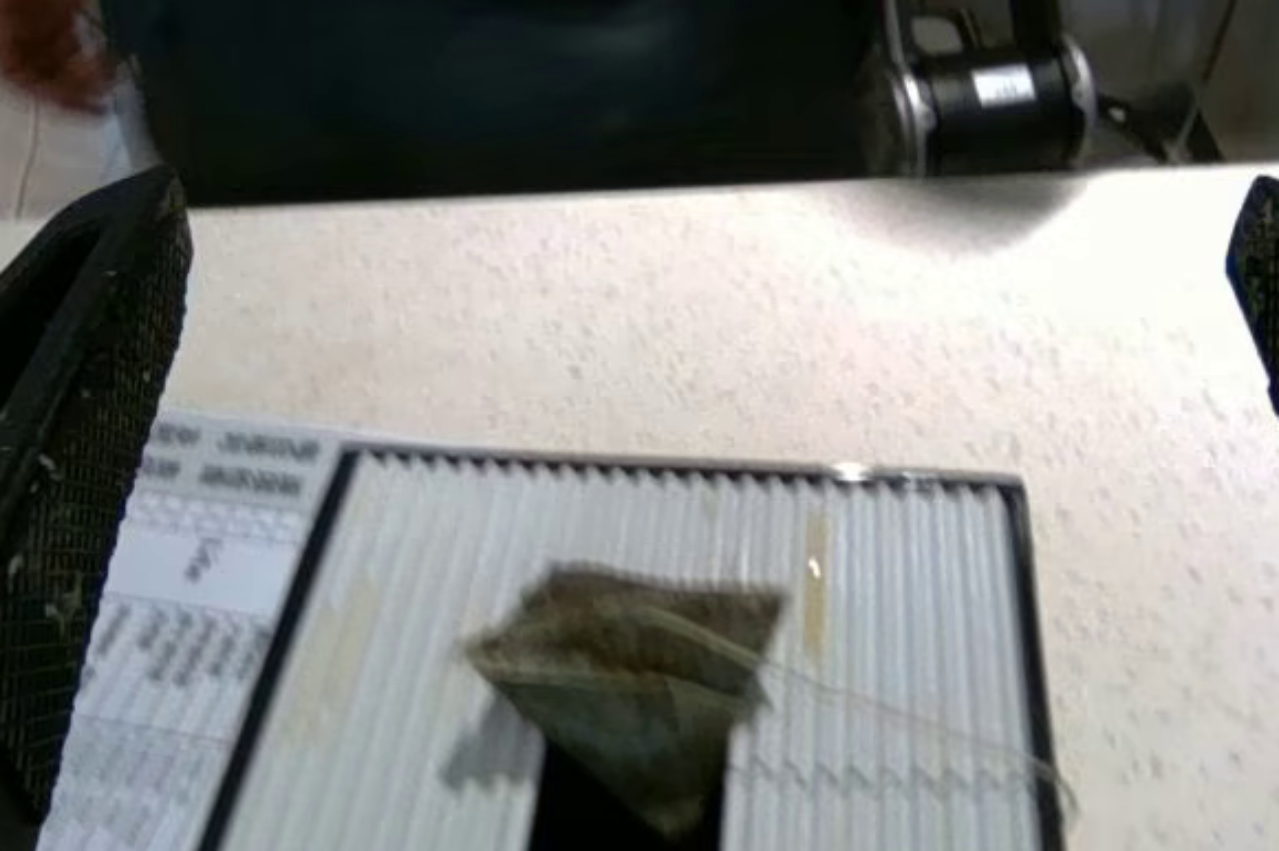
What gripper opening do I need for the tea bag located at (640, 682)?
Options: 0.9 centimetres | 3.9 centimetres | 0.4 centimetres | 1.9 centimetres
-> 3.9 centimetres
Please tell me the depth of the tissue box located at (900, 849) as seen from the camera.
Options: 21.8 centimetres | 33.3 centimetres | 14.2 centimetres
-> 21.8 centimetres
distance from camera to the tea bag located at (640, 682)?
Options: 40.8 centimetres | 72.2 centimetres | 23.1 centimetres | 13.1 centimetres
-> 23.1 centimetres
